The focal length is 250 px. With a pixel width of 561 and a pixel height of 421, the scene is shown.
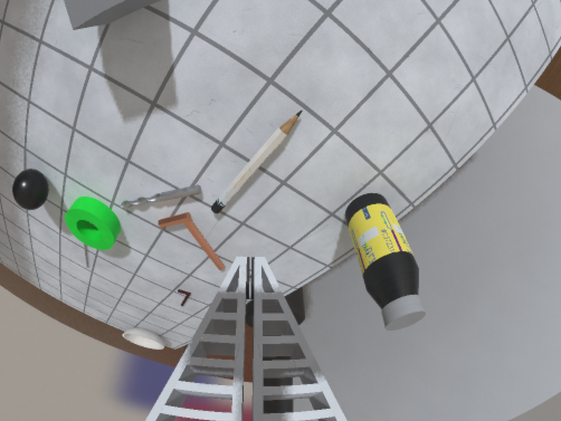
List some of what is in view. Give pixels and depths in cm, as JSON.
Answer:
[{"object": "bottle", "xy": [386, 260], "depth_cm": 16.7}, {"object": "hex key", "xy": [196, 232], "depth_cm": 23.0}, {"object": "ball", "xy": [30, 189], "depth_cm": 15.3}, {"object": "pencil", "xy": [255, 163], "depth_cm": 18.2}]

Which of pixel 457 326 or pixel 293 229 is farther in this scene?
pixel 457 326

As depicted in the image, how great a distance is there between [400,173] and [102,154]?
25.8cm

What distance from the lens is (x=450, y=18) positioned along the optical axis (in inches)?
4.52

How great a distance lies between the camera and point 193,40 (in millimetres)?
126

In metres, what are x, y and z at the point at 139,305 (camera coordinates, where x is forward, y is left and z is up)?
(0.362, 0.233, -0.166)

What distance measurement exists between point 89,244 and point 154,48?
218mm

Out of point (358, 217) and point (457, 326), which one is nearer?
point (358, 217)

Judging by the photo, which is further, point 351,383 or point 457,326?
point 351,383

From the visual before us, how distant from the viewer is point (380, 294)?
6.39 inches

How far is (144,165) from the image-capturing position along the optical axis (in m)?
0.185

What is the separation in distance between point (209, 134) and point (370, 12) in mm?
140

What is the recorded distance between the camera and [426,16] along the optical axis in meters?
0.117

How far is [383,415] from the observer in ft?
1.323

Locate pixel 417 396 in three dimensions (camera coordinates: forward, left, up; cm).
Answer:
(37.8, -29.5, -38.7)

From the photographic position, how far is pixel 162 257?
0.879 ft

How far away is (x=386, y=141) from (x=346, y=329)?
0.587 metres

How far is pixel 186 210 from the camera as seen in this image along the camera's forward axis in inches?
8.67
